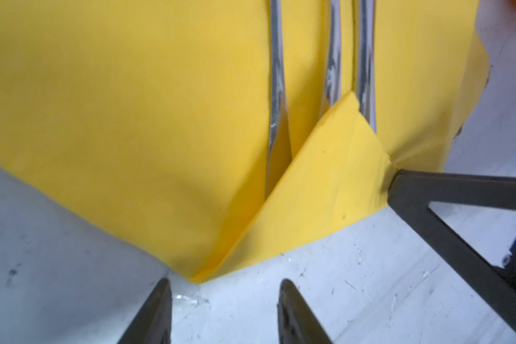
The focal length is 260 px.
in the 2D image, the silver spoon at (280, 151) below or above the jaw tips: Above.
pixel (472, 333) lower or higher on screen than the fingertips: Lower.
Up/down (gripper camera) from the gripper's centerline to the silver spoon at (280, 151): Up.
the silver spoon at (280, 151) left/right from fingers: 24 millimetres right.
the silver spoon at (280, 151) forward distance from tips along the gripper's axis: 38 millimetres.
